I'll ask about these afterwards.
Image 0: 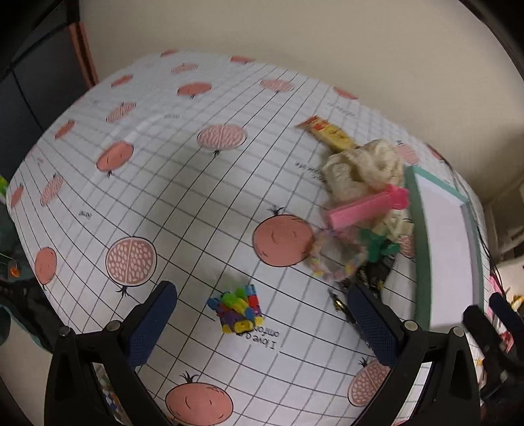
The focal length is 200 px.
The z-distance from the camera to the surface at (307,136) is 11.6 inches.
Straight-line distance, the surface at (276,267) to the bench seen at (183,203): 5.2 inches.
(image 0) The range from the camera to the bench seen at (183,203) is 8.9 inches.
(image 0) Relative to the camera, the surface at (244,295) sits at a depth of 6.8 inches.
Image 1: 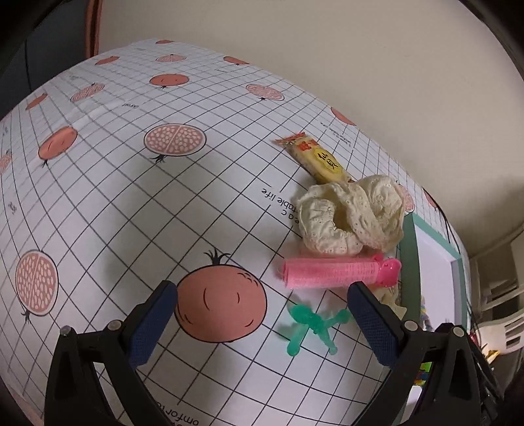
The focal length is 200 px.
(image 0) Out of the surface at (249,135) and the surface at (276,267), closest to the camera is the surface at (276,267).
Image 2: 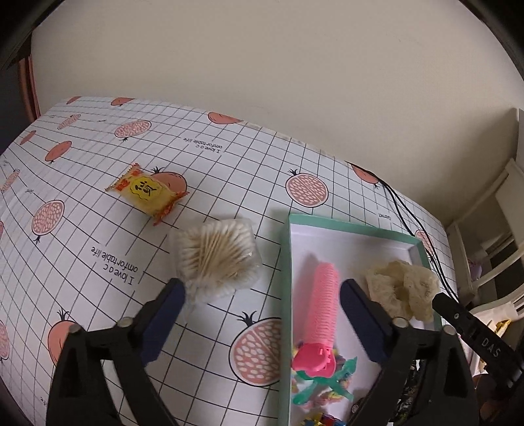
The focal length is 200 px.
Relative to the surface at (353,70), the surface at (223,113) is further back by 4.8 inches.
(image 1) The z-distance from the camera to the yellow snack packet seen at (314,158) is 8.4 inches.
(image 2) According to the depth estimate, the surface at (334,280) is 6.9 inches from the camera.
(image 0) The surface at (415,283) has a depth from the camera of 8.5 inches.
